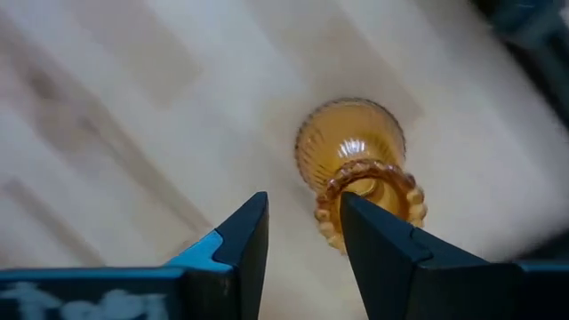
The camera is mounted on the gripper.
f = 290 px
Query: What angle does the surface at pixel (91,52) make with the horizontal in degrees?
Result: 0°
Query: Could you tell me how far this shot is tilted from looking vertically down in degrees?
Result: 17°
